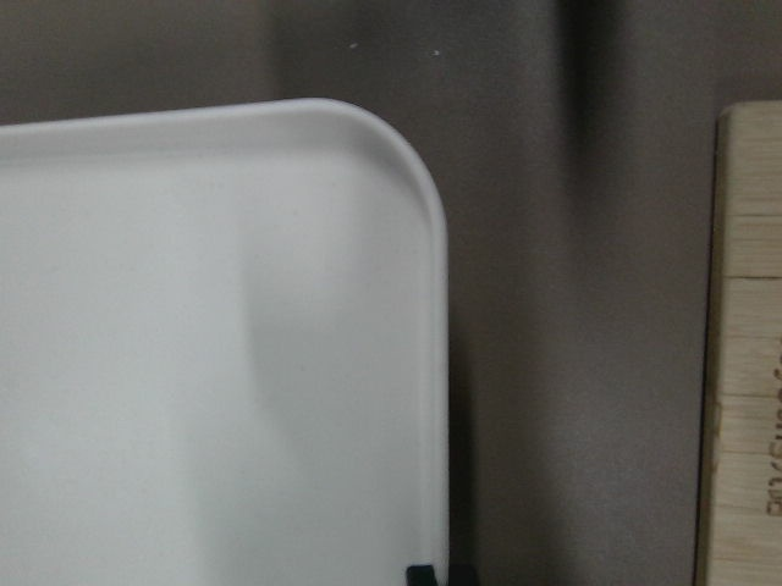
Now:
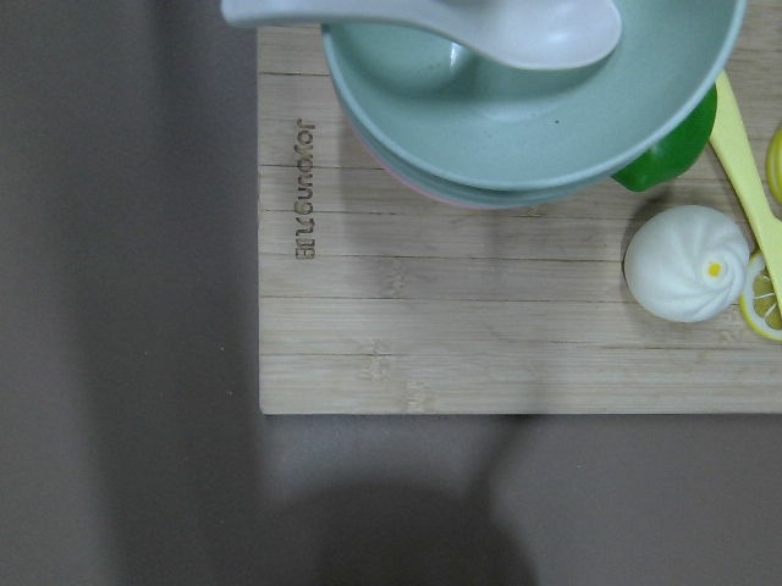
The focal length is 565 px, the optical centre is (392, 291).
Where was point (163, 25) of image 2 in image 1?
[582, 210]
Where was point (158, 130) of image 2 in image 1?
[570, 335]
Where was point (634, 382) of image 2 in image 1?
out of view
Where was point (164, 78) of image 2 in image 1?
[581, 274]
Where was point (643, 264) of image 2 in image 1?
out of view
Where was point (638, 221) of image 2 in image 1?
out of view
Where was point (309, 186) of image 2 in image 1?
out of view
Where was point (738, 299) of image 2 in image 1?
out of view
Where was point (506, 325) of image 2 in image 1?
out of view
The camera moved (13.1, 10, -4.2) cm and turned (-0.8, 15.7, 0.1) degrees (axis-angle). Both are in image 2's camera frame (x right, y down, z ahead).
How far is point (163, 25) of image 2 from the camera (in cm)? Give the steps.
Same point in image 1: (582, 210)
Lens distortion: small
Corrected for the turn = (582, 210) rotated by (0.8, -15.7, -0.1) degrees = (421, 206)
Shift in x = 421 - 163 = 258 px
Pixels from centre = 421 - 392 = 29 px
Depth = (focal length × move right - pixels from centre × move ahead) / shift = (565 × 13.1 - 29 × (-4.2)) / 258 = (7401.5 - (-121.8)) / 258 = 7523.3 / 258 = 29.2 cm
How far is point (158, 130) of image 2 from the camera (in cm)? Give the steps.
Same point in image 1: (570, 335)
Lens distortion: small
Corrected for the turn = (570, 335) rotated by (0.8, -15.7, -0.1) degrees = (410, 325)
Shift in x = 410 - 158 = 252 px
Pixels from centre = 410 - 392 = 18 px
Depth = (focal length × move right - pixels from centre × move ahead) / shift = (565 × 13.1 - 18 × (-4.2)) / 252 = (7401.5 - (-75.6)) / 252 = 7477.1 / 252 = 29.7 cm
